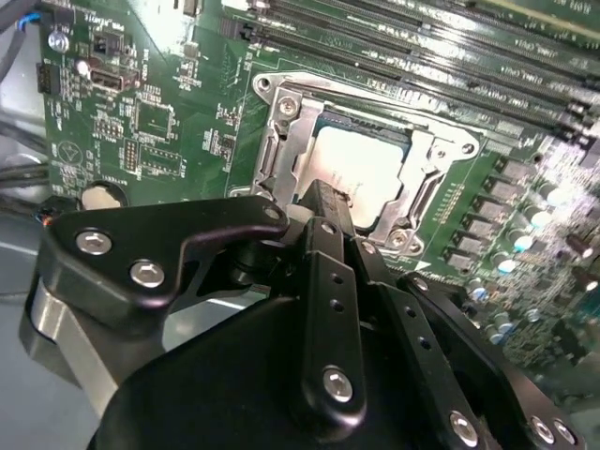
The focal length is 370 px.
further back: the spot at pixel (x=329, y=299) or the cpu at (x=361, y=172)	cpu at (x=361, y=172)
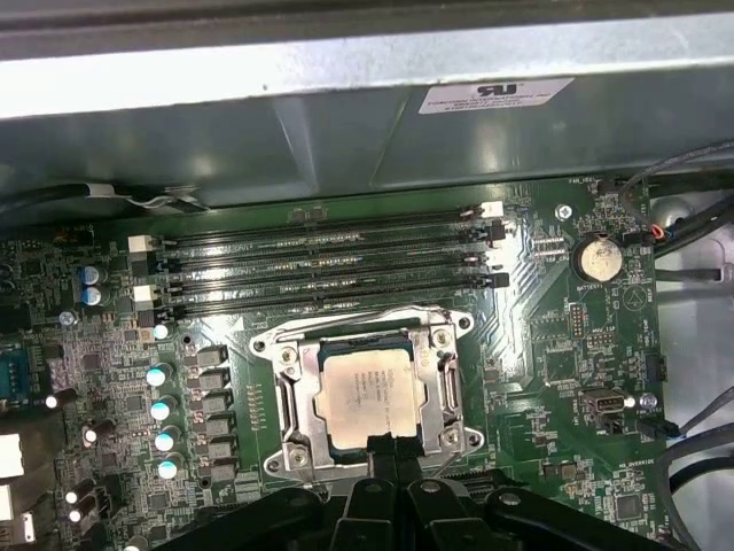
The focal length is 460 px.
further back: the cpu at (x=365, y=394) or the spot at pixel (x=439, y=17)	cpu at (x=365, y=394)
